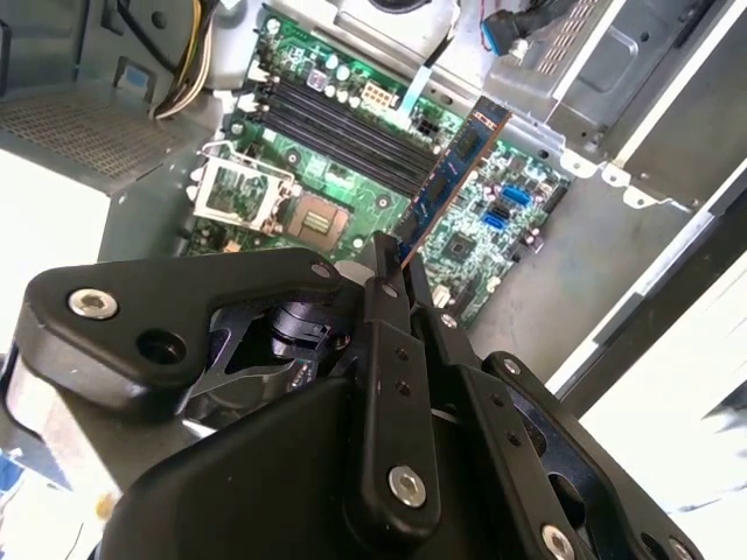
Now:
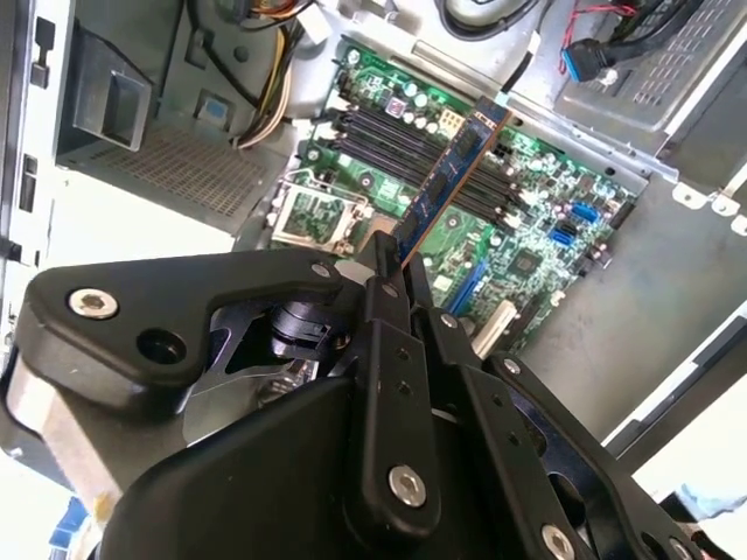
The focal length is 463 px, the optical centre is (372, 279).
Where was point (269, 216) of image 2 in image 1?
[188, 189]
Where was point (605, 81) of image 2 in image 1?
[517, 52]
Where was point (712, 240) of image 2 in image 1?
[630, 223]
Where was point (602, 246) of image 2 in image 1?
[535, 231]
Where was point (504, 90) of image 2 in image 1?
[427, 64]
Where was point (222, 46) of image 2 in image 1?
[139, 10]
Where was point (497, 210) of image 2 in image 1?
hidden
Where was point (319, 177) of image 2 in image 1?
[242, 152]
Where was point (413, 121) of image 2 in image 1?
[335, 95]
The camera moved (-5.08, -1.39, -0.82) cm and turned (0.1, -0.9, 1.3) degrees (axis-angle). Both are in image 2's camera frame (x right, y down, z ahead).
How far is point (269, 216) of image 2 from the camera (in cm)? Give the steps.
In image 1: (188, 189)
Lens distortion: small
Corrected for the turn = (188, 189) rotated by (-0.1, 0.9, -1.3) degrees = (194, 194)
Disparity in x = 194 - 269 = -75 px
Pixels from centre = 194 - 372 = -178 px
Depth = (focal length · move right - pixels from centre · move ahead) / disparity = (463 · (-5.08) - (-178) · (-0.82)) / (-75) = (-2352.04 - 145.96) / (-75) = -2498 / (-75) = 33.3 cm
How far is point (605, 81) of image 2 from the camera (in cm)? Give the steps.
In image 1: (517, 52)
Lens distortion: small
Corrected for the turn = (517, 52) rotated by (-0.1, 0.9, -1.3) degrees = (520, 49)
Disparity in x = 520 - 605 = -85 px
Pixels from centre = 520 - 372 = 148 px
Depth = (focal length · move right - pixels from centre · move ahead) / disparity = (463 · (-5.08) - 148 · (-0.82)) / (-85) = (-2352.04 - (-121.36)) / (-85) = -2230.68 / (-85) = 26.2 cm
